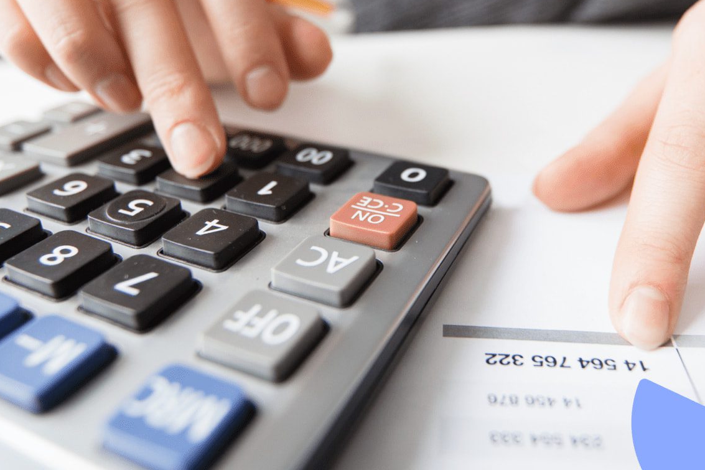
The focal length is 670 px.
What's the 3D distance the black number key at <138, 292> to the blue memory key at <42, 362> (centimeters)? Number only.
1.3
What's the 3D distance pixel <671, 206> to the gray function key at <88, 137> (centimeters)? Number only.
10.6
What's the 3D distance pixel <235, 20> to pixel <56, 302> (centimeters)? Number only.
7.1
